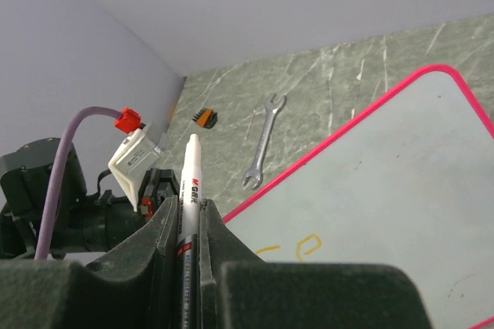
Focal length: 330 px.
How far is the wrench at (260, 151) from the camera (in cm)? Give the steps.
Actual size ≈ 17.9 cm
Opposite edges: (252, 179), (276, 103)
Size in the image = sqrt((276 - 252)^2 + (179 - 103)^2) = 80 px
Distance from the camera = focal length * actual size / size in the image = 330 * 17.9 / 80 = 73.8 cm
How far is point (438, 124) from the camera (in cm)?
29.5
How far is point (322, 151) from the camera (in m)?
0.314
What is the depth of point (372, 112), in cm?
29.6
